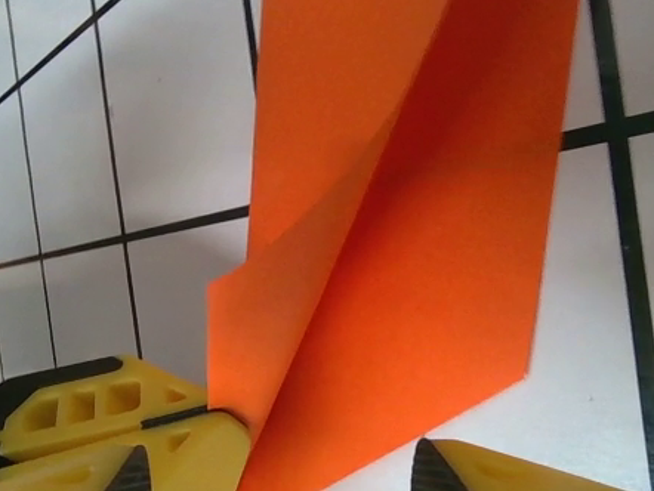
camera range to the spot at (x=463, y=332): 5.7 inches
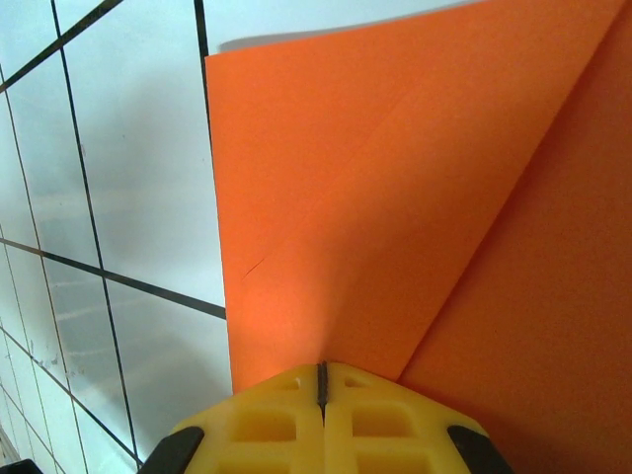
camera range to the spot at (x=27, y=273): 11.0 inches
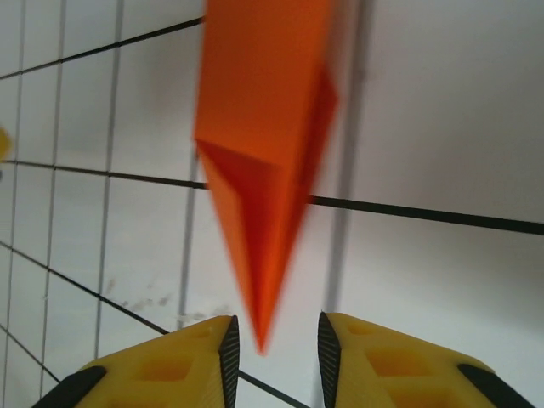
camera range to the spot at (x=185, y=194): 8.3 inches
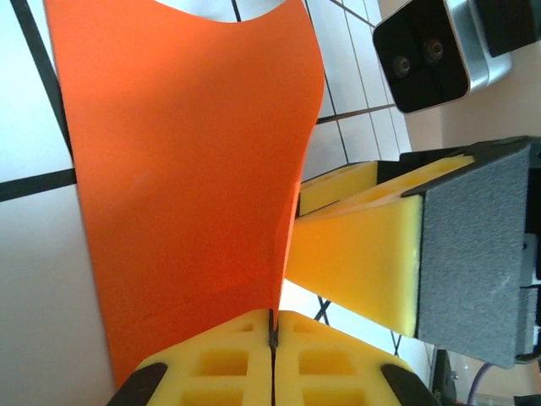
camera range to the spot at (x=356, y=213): 3.4 inches
